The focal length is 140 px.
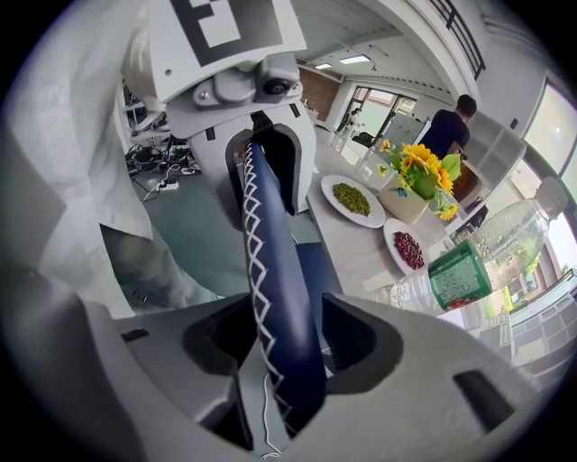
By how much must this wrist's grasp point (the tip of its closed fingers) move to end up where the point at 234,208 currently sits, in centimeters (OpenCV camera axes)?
(-3.8, -6.7, -0.2)

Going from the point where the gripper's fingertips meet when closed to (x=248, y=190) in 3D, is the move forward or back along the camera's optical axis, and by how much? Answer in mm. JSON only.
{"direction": "back", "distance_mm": 30}

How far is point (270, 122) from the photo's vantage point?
0.089 meters

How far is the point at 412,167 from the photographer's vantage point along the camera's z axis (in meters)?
0.206

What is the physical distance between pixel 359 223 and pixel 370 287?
0.339ft

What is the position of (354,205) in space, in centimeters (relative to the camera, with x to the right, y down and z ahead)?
(12.1, -4.0, 24.1)

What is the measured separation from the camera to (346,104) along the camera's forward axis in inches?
157.45

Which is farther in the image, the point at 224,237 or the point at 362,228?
the point at 224,237

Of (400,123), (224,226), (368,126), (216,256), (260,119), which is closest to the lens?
(260,119)

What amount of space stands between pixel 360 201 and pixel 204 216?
3.714 feet

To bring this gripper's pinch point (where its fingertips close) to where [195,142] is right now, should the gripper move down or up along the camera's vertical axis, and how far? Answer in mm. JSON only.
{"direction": "up", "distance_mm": 110}

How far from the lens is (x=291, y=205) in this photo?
0.133 metres

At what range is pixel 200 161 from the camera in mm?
79

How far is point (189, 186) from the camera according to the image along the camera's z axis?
3.741ft

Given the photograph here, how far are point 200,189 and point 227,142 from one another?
54.92 inches

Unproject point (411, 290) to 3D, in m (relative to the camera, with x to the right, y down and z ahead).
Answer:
(0.144, 0.076, 0.121)

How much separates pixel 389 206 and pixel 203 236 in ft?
3.562

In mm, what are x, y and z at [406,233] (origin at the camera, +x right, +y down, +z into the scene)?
(253, 15, 245)

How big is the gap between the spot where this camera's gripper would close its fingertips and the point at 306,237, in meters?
1.036

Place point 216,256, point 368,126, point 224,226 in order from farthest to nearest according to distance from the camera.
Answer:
point 368,126
point 224,226
point 216,256

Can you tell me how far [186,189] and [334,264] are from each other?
4.820ft

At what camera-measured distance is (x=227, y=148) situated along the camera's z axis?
0.280ft

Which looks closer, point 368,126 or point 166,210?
point 166,210

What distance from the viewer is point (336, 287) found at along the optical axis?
15.2cm

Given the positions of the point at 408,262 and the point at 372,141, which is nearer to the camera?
the point at 408,262

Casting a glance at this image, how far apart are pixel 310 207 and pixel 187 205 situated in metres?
1.229

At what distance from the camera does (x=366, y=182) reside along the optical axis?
366 millimetres
